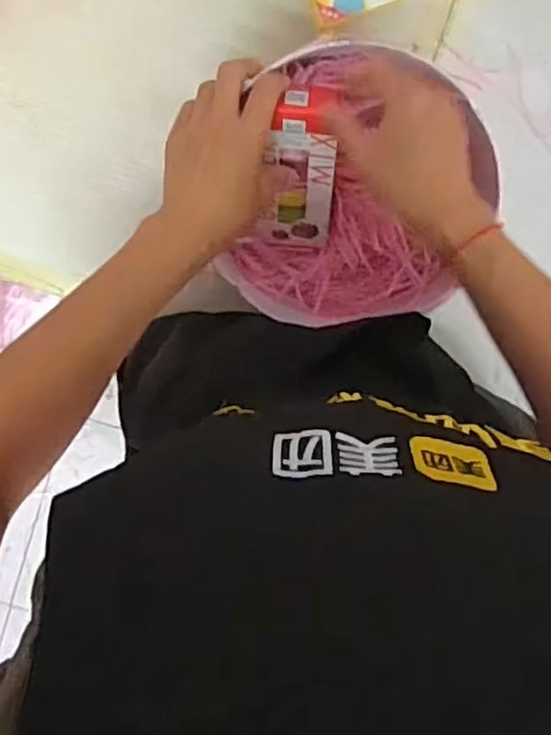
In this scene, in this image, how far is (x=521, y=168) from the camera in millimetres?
636

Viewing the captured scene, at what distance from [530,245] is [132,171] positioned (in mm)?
401

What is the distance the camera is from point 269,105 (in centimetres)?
44.5

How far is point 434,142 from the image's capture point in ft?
1.345

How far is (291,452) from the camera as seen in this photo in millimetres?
291

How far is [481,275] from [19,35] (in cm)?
47.0

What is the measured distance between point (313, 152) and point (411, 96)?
0.113 m

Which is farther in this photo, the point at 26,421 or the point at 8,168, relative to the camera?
the point at 8,168

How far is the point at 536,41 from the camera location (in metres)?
0.580

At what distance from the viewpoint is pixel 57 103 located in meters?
0.613

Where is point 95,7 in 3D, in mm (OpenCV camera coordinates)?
(-166, -331, 575)

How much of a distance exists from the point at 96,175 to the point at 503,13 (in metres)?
0.414

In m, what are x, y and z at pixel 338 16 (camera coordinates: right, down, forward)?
(0.050, -0.280, 0.496)

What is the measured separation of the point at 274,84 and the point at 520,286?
21.5 centimetres

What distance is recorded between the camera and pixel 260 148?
44.8 cm

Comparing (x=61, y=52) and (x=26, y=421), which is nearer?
(x=26, y=421)

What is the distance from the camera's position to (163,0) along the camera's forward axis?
57.4 centimetres

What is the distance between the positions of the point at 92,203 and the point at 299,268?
229 mm

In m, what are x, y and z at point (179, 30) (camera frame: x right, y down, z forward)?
(-0.090, -0.315, 0.587)

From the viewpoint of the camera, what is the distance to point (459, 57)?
58.8 cm
